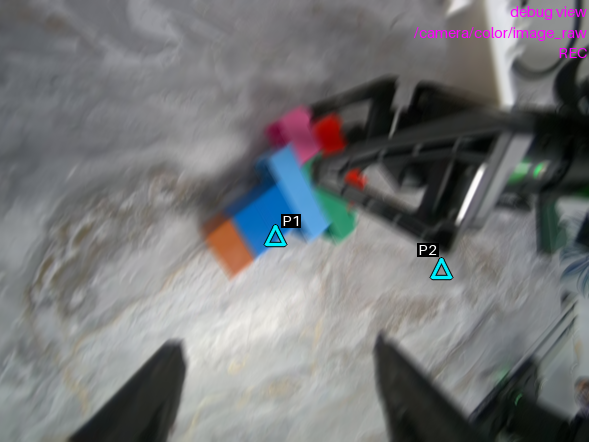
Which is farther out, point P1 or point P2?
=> point P2
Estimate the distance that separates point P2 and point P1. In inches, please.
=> 10.0 inches
